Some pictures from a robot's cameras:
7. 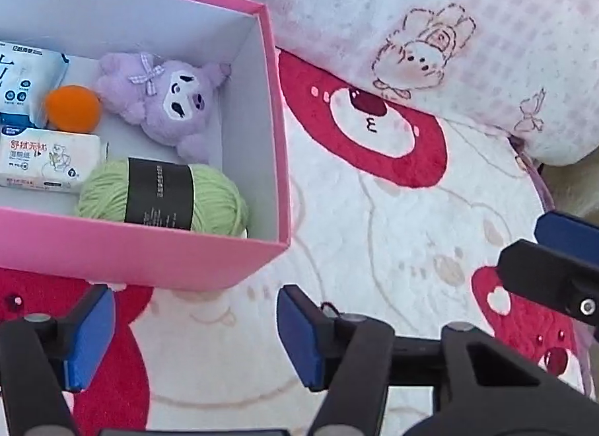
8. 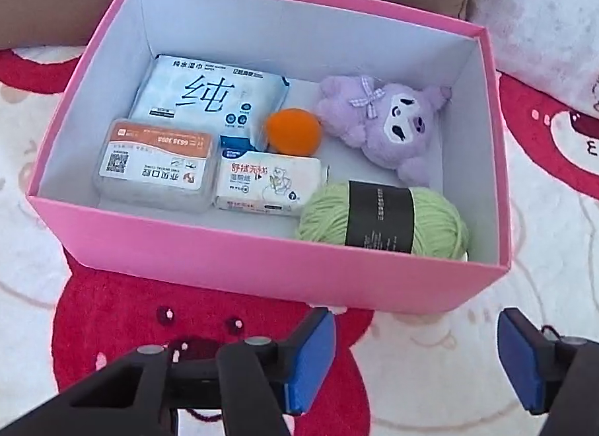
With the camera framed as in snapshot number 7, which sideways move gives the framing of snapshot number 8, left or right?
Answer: Left.
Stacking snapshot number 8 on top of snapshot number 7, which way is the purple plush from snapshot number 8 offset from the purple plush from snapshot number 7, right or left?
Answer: Right.
